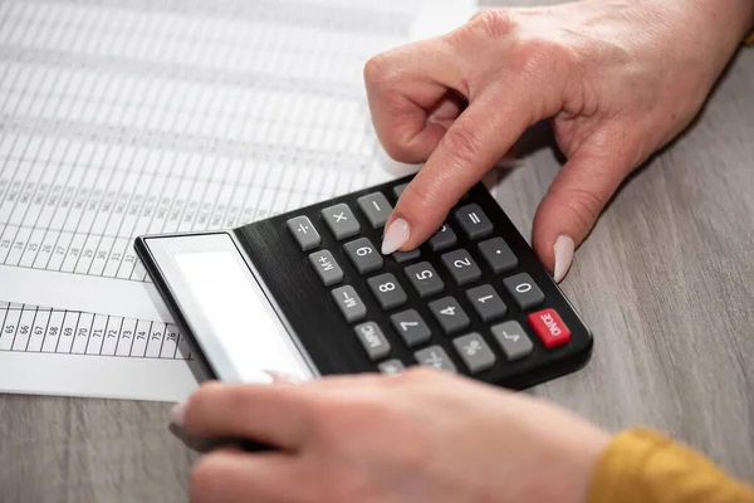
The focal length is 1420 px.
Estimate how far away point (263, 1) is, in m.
0.575
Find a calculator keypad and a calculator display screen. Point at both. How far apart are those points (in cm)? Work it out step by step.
Calculator keypad: pixel (430, 294), depth ≈ 43.0 cm
Calculator display screen: pixel (226, 308), depth ≈ 42.1 cm
Difference across the image ≈ 6.1 cm
Depth difference = 43.0 − 42.1 = 0.9 cm
Straight-line distance = √(difference across the image² + depth difference²) = √(6.1² + 0.9²) = 6.2 cm
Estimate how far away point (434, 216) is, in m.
0.442
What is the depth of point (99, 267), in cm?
45.6
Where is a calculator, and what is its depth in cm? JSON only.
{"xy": [368, 296], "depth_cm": 42.9}
